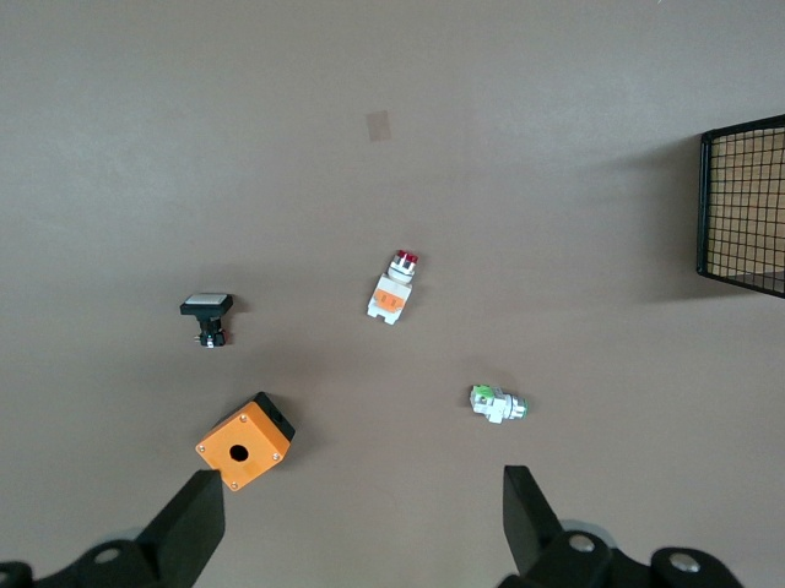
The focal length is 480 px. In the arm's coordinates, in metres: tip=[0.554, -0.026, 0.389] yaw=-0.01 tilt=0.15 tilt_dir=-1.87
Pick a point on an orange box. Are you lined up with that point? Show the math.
Orange box: pixel (249, 441)
Where the gripper would land: (401, 278)
Offset right in the image ≈ -0.169 m
Offset up in the image ≈ -0.171 m
Image right, in the arm's axes = (cos(yaw), sin(yaw)) = (cos(-0.01), sin(-0.01)) = (1.000, -0.010)
Image up, in the arm's axes = (-sin(yaw), cos(yaw)) = (0.010, 1.000)
Move = offset right · image right + offset up · image up = -0.169 · (1.000, -0.010) + (-0.171) · (0.010, 1.000) = (-0.171, -0.169) m
Target = tip + move = (0.554, -0.026) + (-0.171, -0.169) = (0.383, -0.195) m
Distance to move = √((-0.171)² + (-0.169)²) = 0.240 m
Lined up (within 0.02 m)? 0.240 ≥ 0.02, so no
